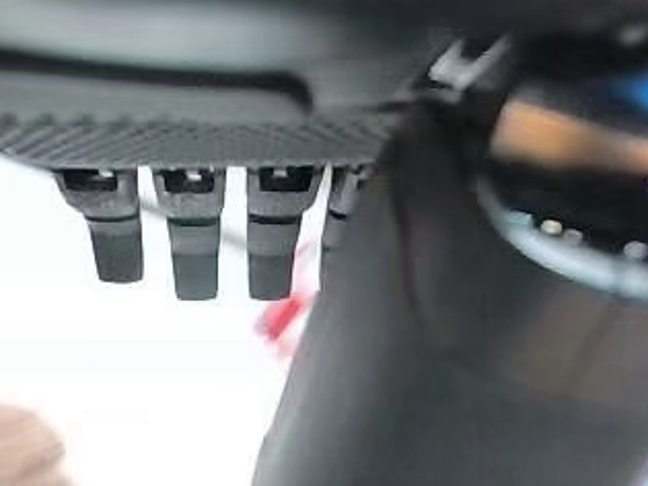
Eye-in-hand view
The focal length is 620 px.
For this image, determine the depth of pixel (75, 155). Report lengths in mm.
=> 82 mm
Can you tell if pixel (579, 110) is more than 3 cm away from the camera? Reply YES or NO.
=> YES
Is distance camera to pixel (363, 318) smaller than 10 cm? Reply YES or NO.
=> YES
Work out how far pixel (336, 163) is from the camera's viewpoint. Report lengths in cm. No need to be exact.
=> 9 cm
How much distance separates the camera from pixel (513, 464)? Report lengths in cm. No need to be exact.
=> 6 cm
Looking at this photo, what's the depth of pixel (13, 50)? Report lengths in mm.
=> 56 mm
